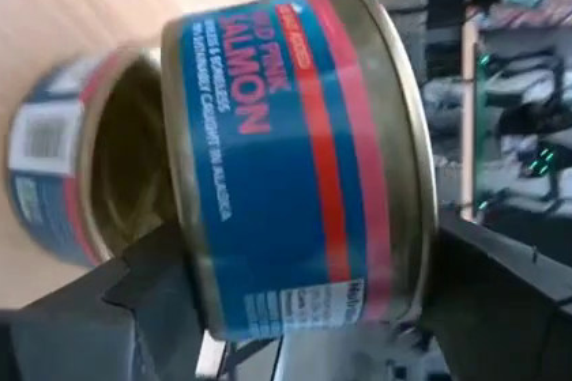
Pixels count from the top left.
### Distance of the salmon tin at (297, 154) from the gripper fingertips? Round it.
That's about 4 cm.

